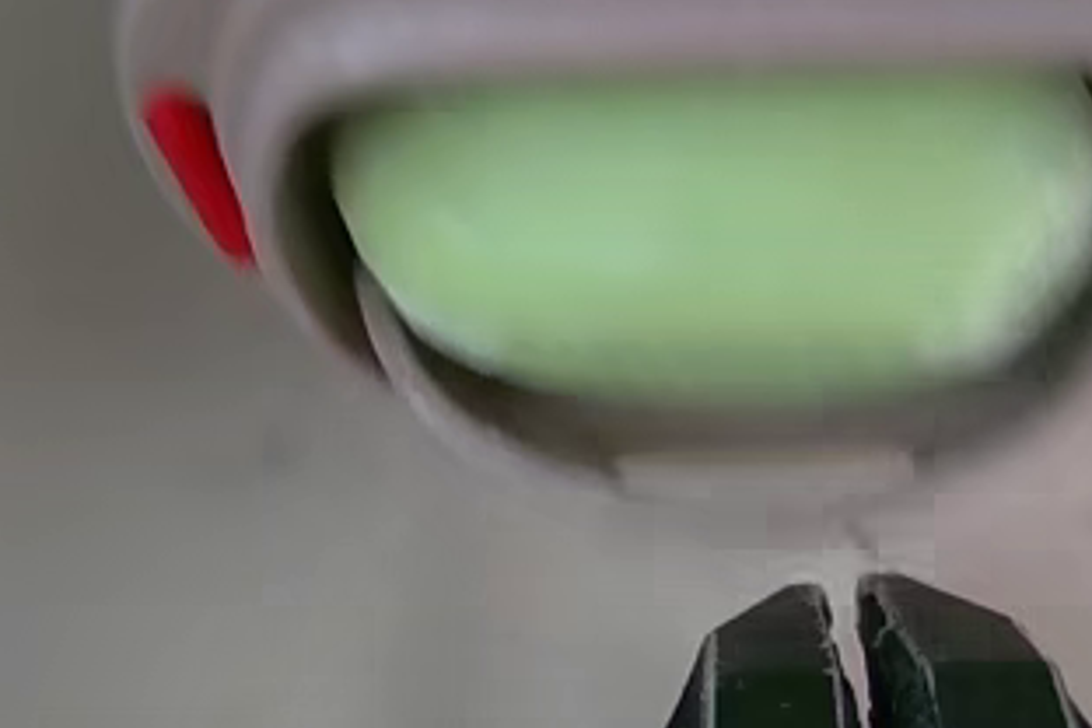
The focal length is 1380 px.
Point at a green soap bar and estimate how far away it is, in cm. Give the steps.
Location: (645, 236)
Opposite edges: (723, 77), (732, 399)
Span in the image = √((732 - 723)² + (399 - 77)²) = 322 px
Physical span ≈ 1.8 cm
Distance from the camera = focal length × physical span / span in the image = 1380 × 1.8 / 322 = 7.7 cm
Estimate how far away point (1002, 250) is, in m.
0.077
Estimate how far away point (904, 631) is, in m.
0.087
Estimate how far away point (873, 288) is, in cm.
7.7
